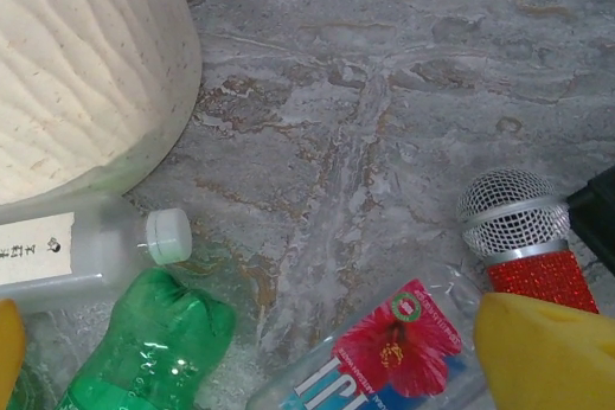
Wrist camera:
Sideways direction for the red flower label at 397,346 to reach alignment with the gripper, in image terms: left.
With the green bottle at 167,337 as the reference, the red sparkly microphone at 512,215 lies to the right in the picture.
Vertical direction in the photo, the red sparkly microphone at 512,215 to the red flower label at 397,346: down.
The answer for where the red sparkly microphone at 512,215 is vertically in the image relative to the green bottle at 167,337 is up.
